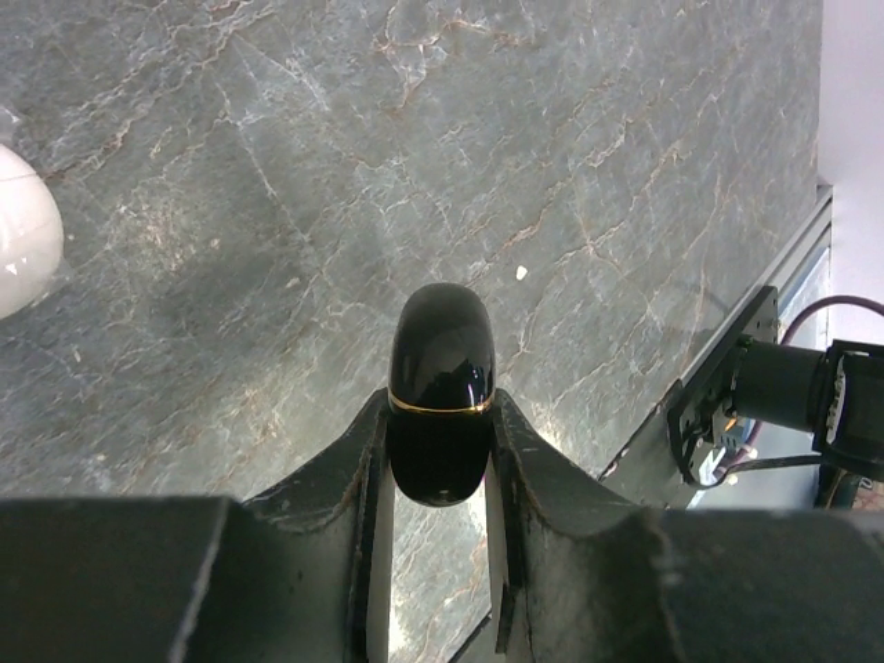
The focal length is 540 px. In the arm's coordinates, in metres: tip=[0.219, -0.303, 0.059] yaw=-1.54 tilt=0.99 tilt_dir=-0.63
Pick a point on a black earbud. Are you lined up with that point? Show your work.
Black earbud: at (439, 387)
Spot straight below the gripper: (342, 371)
Offset right in the image ≈ -0.027 m (as if seen from straight overhead; perspective puts the point's pixel right of the landing spot)
Offset up in the image ≈ 0.014 m (as if seen from straight overhead; perspective puts the point's pixel below the landing spot)
Image right, in the arm's axes = (cos(yaw), sin(yaw)) = (cos(-1.54), sin(-1.54)) = (0.031, -1.000)
Image up, in the arm's axes = (-sin(yaw), cos(yaw)) = (1.000, 0.031)
Move = offset right × image right + offset up × image up = -0.027 × (0.031, -1.000) + 0.014 × (1.000, 0.031) = (0.013, 0.027) m
New position = tip + move = (0.219, -0.303) + (0.013, 0.027) = (0.232, -0.276) m
Distance to move = √(0.013² + 0.027²) = 0.030 m
Lined up (within 0.02 m)? 0.030 ≥ 0.02, so no
